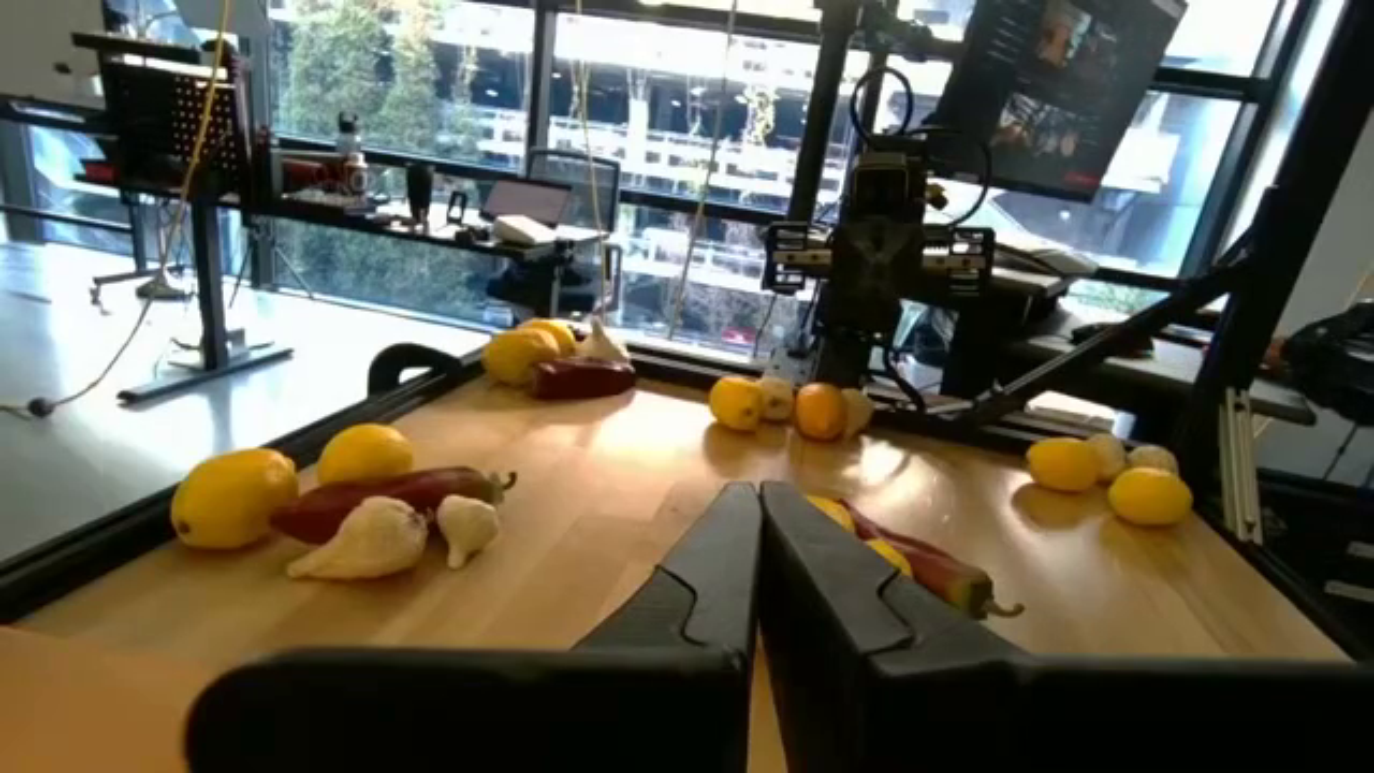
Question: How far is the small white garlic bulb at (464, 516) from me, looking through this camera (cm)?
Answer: It's 40.5 centimeters away.

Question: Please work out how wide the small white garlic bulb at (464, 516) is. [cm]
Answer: I'd estimate 3.0 centimeters.

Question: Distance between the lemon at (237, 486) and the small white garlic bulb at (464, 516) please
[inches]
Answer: roughly 4.8 inches

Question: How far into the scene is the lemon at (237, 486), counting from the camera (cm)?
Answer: It's roughly 37.8 centimeters from the lens.

